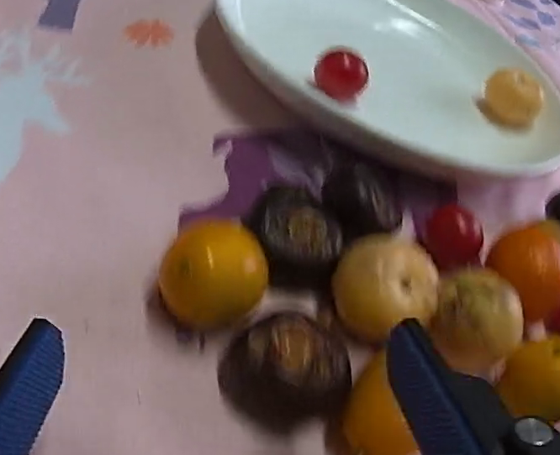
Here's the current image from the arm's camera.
1. Give me the range from the camera to pixel (488, 138). In centimeters, please. Round it.
31 cm
2. Find a red cherry tomato. Give the pixel, then the depth in centimeters.
(340, 72), 27 cm
3. Tell me the distance from the viewpoint to the yellow-orange fruit at (513, 96). In centimeters, please. Round it.
31 cm
4. Estimate the distance from the camera to pixel (268, 118). In centimeters, please. Round it.
28 cm
